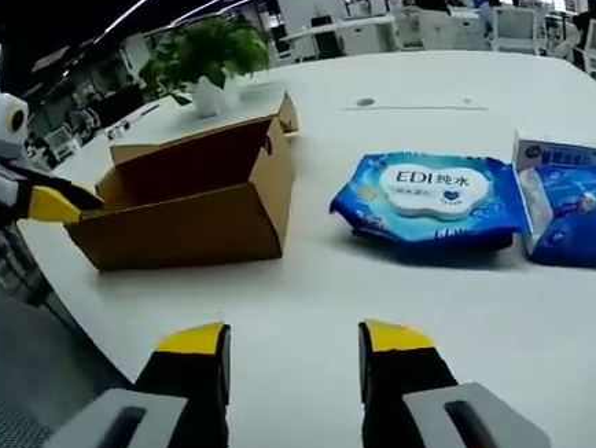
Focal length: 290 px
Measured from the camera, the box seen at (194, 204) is 0.250 m away.
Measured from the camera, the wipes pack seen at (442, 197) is 0.239 m away.
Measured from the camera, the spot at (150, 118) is 1.117 m away.
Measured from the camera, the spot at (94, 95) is 4.591 m away.
